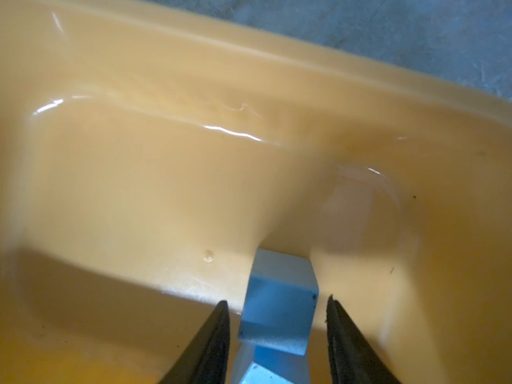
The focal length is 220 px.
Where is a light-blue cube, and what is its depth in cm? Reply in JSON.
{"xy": [283, 288], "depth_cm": 8.7}
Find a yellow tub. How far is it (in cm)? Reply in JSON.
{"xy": [168, 139], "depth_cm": 11.7}
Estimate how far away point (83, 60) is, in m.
0.10
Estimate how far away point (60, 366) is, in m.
0.11
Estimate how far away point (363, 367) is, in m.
0.06
